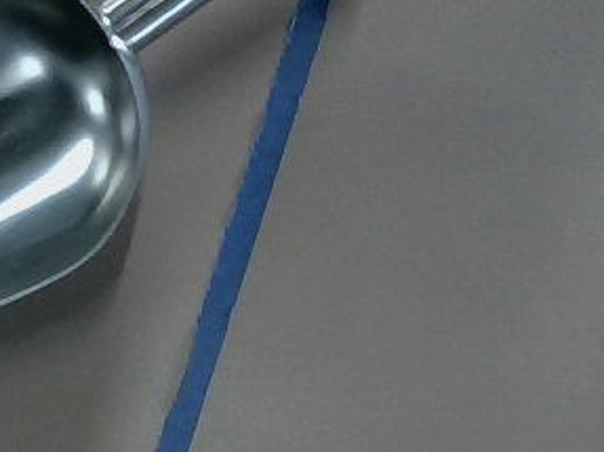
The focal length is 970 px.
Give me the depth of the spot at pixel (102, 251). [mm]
It's about 307 mm away.
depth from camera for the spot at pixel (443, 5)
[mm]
Around 302 mm.
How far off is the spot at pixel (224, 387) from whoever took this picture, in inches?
Close to 12.4 in.
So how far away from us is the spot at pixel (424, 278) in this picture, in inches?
Maybe 12.3 in.
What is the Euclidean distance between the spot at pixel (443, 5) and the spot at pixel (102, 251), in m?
That's roughly 0.132 m.
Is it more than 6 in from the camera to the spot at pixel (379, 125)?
Yep
